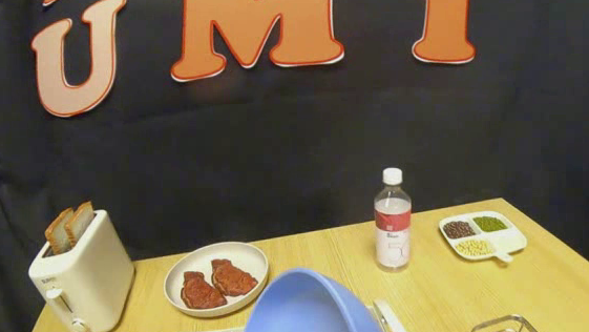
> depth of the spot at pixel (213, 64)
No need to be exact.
0.64 meters
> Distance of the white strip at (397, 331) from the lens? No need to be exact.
0.29 meters
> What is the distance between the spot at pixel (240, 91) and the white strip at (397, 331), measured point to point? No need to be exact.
0.56 meters
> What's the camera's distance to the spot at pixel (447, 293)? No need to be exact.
0.44 meters
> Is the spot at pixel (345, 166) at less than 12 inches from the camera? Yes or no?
No
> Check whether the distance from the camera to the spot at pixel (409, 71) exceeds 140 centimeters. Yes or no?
No
